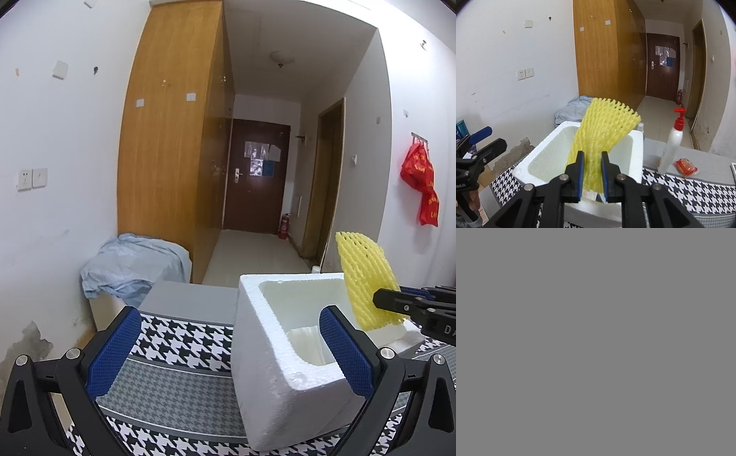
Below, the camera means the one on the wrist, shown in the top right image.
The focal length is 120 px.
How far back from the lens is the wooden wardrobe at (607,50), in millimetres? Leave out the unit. 1222
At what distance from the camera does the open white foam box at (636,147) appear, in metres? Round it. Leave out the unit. 0.18
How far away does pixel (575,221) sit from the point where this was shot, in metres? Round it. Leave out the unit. 0.14
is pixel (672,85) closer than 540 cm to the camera yes
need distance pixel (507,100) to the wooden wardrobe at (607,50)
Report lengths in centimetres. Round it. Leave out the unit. 116
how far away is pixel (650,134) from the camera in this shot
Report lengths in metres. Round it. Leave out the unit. 1.71
